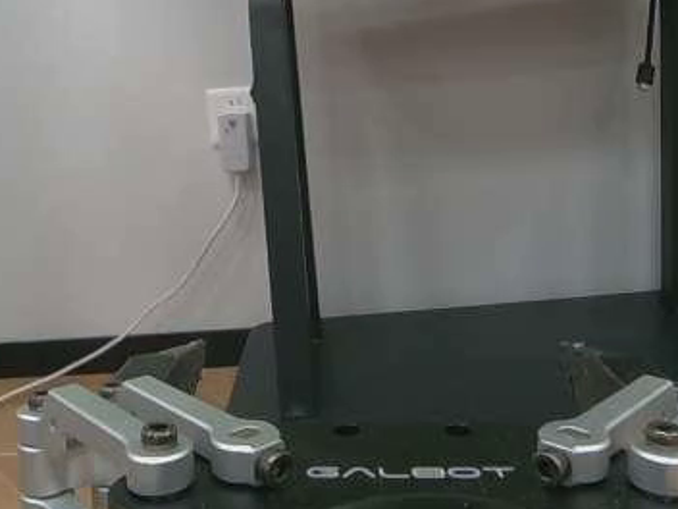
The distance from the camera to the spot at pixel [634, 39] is 104.9 cm.
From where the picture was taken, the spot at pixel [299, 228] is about 83.7 cm away.
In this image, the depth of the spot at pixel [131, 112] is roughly 110.9 cm.
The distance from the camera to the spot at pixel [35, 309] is 120.8 cm.
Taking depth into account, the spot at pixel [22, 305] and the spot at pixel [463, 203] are 70.9 cm apart.
